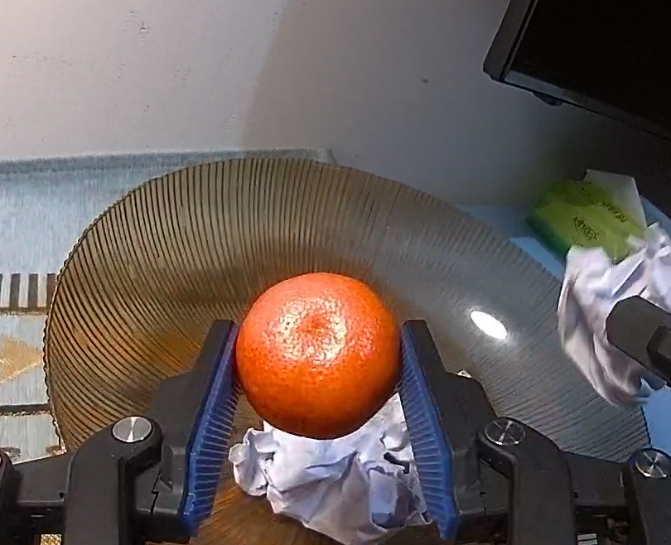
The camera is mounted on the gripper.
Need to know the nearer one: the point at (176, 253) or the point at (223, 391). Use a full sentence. The point at (176, 253) and the point at (223, 391) differ in depth, and the closer of them is the point at (223, 391).
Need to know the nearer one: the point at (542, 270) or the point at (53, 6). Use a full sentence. The point at (542, 270) and the point at (53, 6) differ in depth, and the closer of them is the point at (53, 6).
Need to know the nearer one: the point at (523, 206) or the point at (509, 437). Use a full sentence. The point at (523, 206) and the point at (509, 437) differ in depth, and the closer of them is the point at (509, 437).
